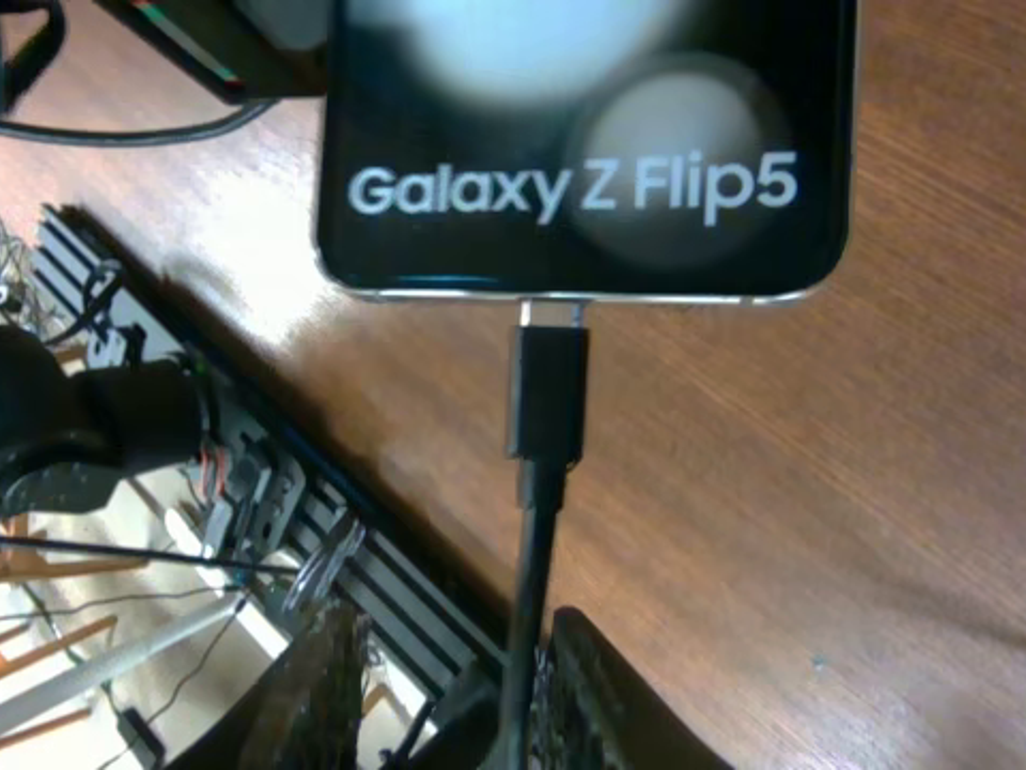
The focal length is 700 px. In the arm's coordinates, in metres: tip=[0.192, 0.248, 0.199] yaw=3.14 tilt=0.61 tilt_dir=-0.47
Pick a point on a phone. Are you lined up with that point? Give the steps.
Phone: at (588, 148)
Spot straight below the gripper: (747, 399)
Offset right in the image ≈ 0.011 m (measured in the arm's xy plane; from this camera angle, the point appears left of the landing spot)
Offset up in the image ≈ 0.066 m
Image right, in the arm's axes = (cos(yaw), sin(yaw)) = (cos(3.14), sin(3.14)) = (-1.000, 0.002)
Image up, in the arm's axes = (-sin(yaw), cos(yaw)) = (-0.002, -1.000)
Move = offset right × image right + offset up × image up = 0.011 × (-1.000, 0.002) + 0.066 × (-0.002, -1.000) = (-0.011, -0.066) m
Target = tip + move = (0.192, 0.248) + (-0.011, -0.066) = (0.181, 0.182) m
Length of the move = √((-0.011)² + (-0.066)²) = 0.067 m
Lined up (within 0.02 m)? 0.067 ≥ 0.02, so no
